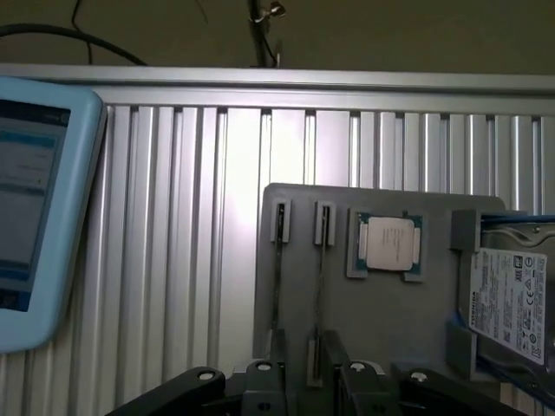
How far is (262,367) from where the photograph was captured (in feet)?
0.33

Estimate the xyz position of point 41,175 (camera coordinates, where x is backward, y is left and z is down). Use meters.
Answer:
(-0.271, 0.189, -0.029)

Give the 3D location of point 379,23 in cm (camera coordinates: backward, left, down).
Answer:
(-113.9, -34.6, -63.5)

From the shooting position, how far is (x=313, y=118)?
0.30 m

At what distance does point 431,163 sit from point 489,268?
0.10 metres

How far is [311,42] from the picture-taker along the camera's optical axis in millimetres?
1136

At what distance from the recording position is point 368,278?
0.938 feet

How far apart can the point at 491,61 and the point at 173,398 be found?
1382 millimetres

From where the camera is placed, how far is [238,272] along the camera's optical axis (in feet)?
0.97

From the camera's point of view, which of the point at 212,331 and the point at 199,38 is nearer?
the point at 212,331

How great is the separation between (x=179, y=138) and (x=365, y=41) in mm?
1042

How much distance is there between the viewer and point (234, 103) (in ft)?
1.00

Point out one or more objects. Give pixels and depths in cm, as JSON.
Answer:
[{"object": "grey plastic parts tray", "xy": [416, 329], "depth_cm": 28.3}, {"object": "ram", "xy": [318, 287], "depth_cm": 28.6}]

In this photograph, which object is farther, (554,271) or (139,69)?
(139,69)

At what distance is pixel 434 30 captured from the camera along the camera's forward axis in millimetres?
1133

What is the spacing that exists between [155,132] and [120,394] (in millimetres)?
231

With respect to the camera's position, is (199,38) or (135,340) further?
(199,38)

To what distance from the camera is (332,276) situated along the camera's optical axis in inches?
11.29
